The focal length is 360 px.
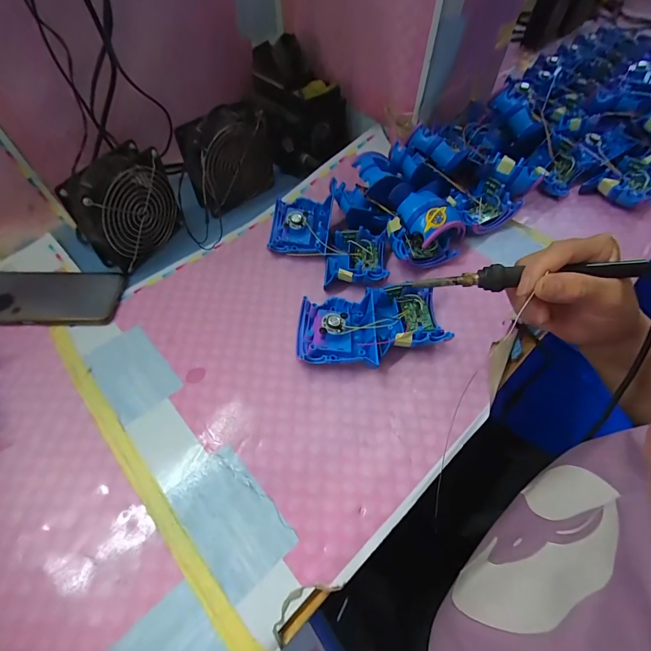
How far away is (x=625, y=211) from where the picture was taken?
0.502m

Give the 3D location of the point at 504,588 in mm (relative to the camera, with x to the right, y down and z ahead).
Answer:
(124, 183, 248)

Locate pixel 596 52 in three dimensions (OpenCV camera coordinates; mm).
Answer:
(573, -577, 756)

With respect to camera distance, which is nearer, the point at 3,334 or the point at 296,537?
the point at 296,537

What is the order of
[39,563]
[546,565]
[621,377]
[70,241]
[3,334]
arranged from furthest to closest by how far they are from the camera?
[70,241] > [3,334] > [621,377] > [39,563] > [546,565]

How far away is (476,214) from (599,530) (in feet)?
1.225

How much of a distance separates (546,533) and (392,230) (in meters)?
0.338

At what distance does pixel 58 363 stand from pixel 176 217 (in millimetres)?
236

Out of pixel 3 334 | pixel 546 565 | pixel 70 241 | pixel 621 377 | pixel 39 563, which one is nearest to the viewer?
pixel 546 565

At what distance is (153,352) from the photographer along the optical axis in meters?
0.403

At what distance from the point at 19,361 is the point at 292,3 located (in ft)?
2.027

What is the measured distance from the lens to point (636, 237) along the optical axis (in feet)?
1.738

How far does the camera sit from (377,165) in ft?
1.568

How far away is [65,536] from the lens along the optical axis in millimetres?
300

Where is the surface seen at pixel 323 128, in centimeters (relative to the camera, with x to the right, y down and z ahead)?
(-0.4, -31.3, 56.8)

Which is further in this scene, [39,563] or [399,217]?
[399,217]

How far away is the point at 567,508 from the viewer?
27.3 centimetres

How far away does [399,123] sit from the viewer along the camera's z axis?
53.5cm

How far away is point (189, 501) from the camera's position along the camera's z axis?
317mm

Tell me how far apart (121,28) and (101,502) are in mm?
547

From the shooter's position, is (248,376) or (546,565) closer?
(546,565)

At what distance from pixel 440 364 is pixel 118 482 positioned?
0.340 meters

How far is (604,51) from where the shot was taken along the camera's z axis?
76.0cm
